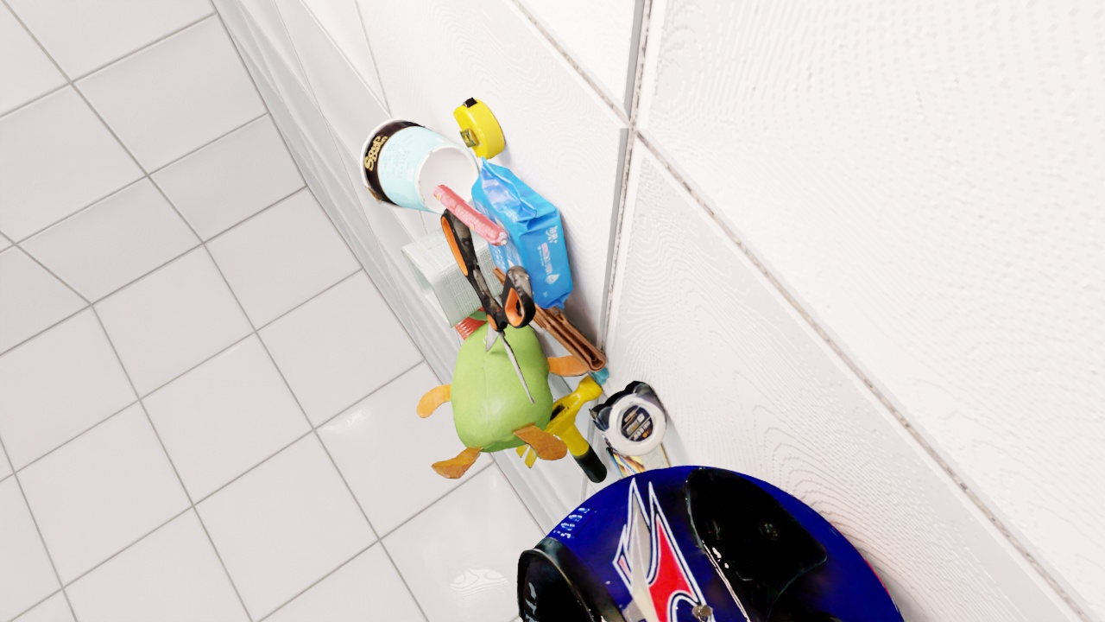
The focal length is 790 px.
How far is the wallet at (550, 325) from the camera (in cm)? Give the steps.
Edges: (494, 270), (605, 368)
True size ≈ 16.3 cm
Size in pixels = √((605 − 494)² + (368 − 270)²) = 148 px
Distance from the camera = focal length × true size / size in pixels = 790 × 16.3 / 148 = 87.0 cm
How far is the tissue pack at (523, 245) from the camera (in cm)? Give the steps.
Edges: (496, 164), (546, 309)
True size ≈ 14.8 cm
Size in pixels = √((546 − 496)² + (309 − 164)²) = 153 px
Distance from the camera = focal length × true size / size in pixels = 790 × 14.8 / 153 = 76.4 cm
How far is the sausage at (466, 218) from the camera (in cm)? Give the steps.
Edges: (434, 189), (505, 244)
True size ≈ 8.6 cm
Size in pixels = √((505 − 434)² + (244 − 189)²) = 90 px
Distance from the camera = focal length × true size / size in pixels = 790 × 8.6 / 90 = 75.5 cm
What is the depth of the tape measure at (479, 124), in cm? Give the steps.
Edges: (465, 100), (495, 156)
True size ≈ 6.1 cm
Size in pixels = √((495 − 465)² + (156 − 100)²) = 64 px
Distance from the camera = focal length × true size / size in pixels = 790 × 6.1 / 64 = 75.3 cm
